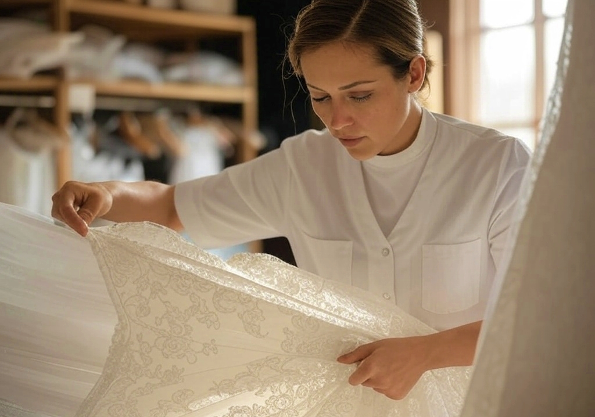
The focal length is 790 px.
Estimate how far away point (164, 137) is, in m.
3.721
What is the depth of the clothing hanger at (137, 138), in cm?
363.7
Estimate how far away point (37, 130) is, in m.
3.197
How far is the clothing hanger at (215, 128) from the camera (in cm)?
392.6
